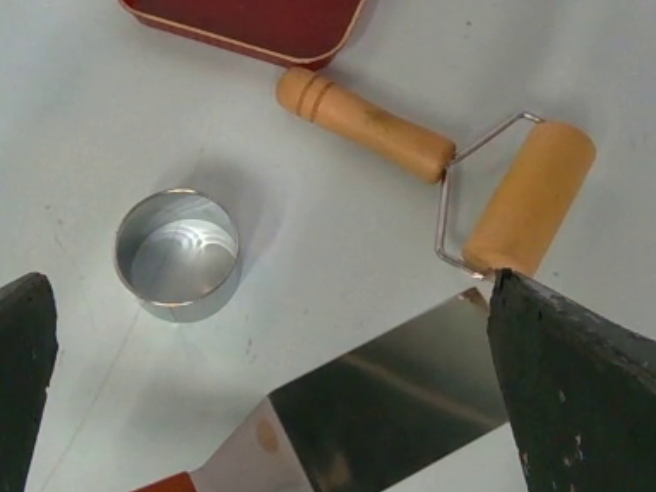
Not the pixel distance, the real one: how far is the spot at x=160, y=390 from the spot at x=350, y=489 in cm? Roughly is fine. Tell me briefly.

~11 cm

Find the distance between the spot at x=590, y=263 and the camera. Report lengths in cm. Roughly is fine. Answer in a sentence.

I'd estimate 43 cm.

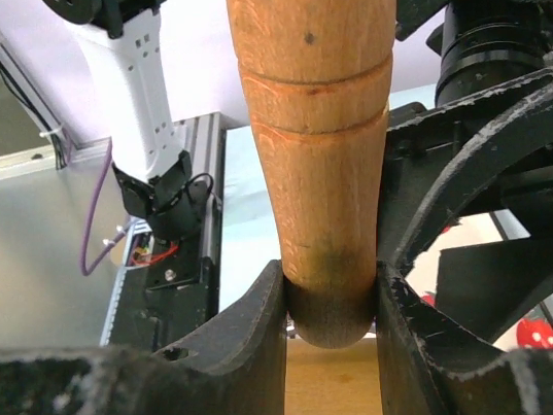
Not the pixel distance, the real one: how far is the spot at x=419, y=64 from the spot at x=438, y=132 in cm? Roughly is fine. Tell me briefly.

~73 cm

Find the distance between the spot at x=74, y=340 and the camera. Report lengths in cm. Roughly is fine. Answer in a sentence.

I'd estimate 57 cm.

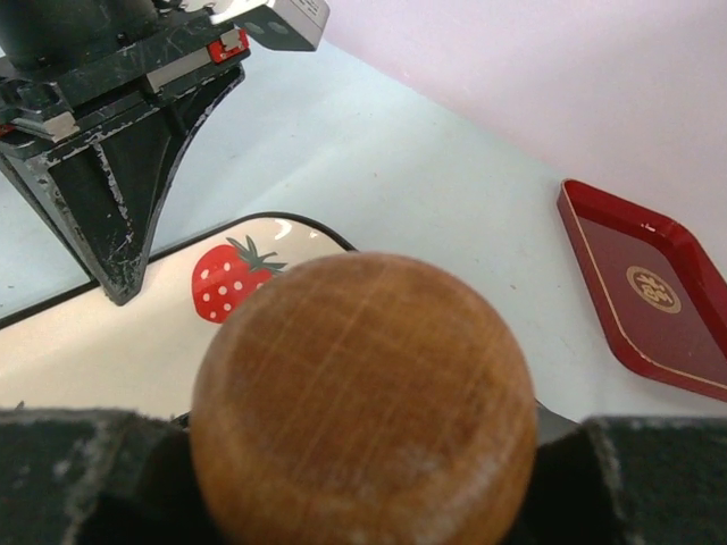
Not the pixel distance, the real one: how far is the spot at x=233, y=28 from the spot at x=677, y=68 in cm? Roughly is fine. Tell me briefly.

~45 cm

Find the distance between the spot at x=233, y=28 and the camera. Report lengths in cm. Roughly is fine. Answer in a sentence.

I'd estimate 20 cm.

